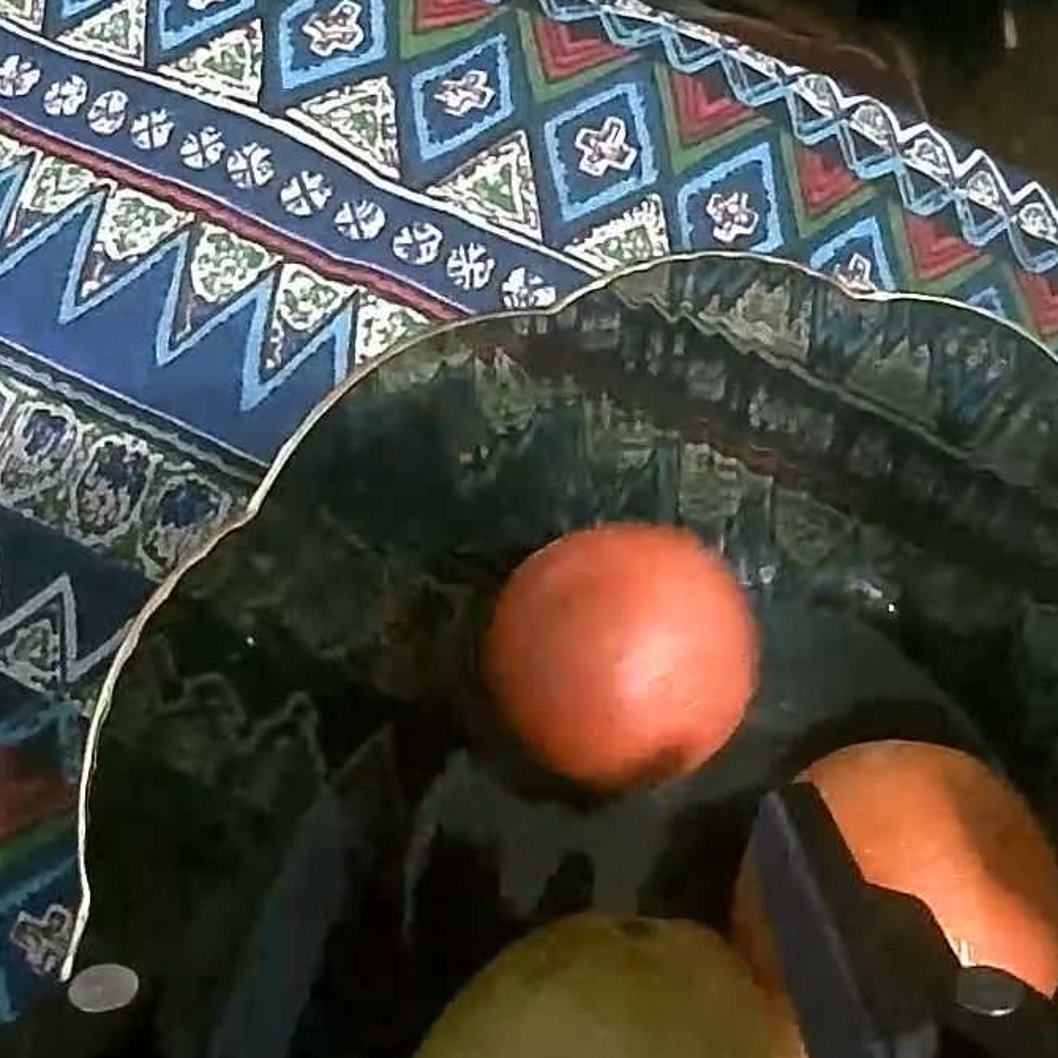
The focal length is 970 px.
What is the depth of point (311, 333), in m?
0.20
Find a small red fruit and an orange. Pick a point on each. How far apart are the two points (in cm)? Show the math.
Small red fruit: pixel (619, 656), depth: about 14.4 cm
Orange: pixel (959, 877), depth: about 13.2 cm
Offset in the image plane: about 6.2 cm
Depth offset = 14.4 - 13.2 = 1.2 cm
Straight-line distance = sqrt(offset in the image plane^2 + depth offset^2) = sqrt(6.2^2 + 1.2^2) = 6.3 cm
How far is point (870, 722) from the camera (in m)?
0.20
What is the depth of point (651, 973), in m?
0.12
